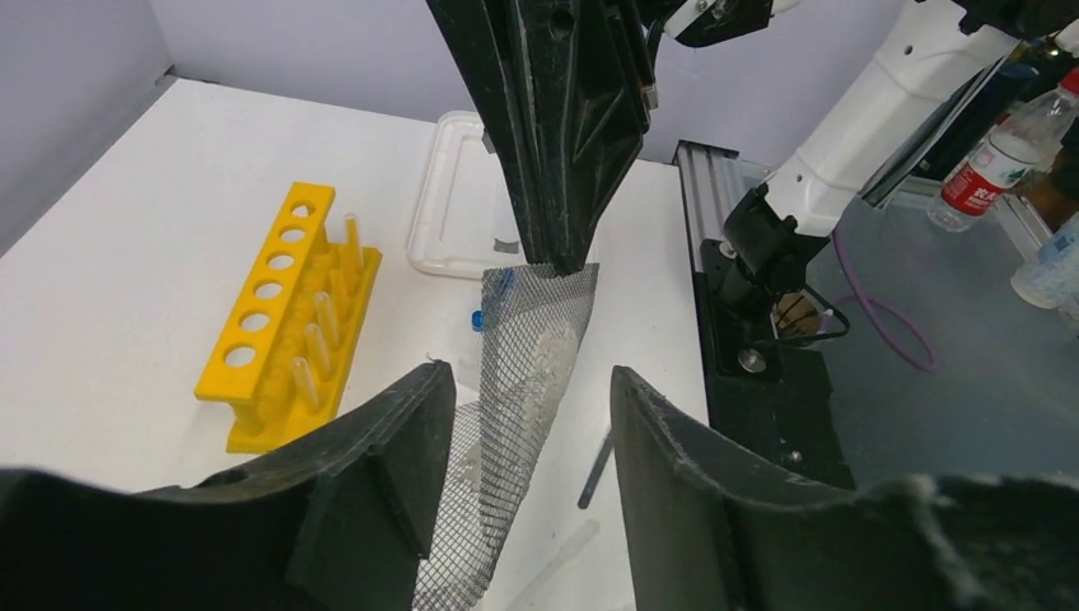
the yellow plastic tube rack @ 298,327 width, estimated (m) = 0.113
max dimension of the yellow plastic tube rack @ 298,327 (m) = 0.223
